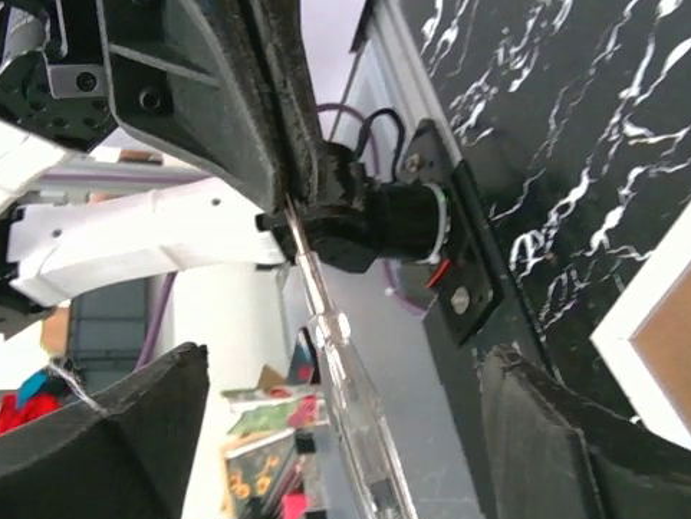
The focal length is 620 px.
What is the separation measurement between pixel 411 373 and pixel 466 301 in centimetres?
12.8

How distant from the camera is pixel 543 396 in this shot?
0.336ft

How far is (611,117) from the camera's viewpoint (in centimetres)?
33.5

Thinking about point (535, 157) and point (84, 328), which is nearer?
point (535, 157)

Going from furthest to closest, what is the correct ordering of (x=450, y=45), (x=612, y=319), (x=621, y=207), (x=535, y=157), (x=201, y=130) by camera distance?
(x=450, y=45)
(x=535, y=157)
(x=621, y=207)
(x=612, y=319)
(x=201, y=130)

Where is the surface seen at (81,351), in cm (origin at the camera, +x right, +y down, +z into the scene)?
(-103.0, 36.1, 246.5)

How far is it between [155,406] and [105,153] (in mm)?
730

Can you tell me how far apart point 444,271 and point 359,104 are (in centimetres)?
30.4

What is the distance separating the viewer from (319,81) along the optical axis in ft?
2.504

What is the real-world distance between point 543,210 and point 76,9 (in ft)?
0.950

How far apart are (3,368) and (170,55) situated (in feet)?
9.509

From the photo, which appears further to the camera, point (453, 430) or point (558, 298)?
point (453, 430)

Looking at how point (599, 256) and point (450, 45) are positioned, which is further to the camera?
point (450, 45)

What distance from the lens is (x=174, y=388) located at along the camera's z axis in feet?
0.408

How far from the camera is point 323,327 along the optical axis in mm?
140

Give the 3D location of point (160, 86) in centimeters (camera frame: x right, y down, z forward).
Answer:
(-5.5, -5.2, 19.1)

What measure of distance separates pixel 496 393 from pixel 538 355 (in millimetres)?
279

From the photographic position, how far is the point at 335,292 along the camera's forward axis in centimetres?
78.1

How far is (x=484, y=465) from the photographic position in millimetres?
436

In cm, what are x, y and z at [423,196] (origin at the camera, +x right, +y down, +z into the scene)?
(6.1, -4.9, 48.7)

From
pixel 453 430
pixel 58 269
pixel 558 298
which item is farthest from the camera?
pixel 453 430

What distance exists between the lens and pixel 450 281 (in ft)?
1.609

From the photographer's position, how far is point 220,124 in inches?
6.49
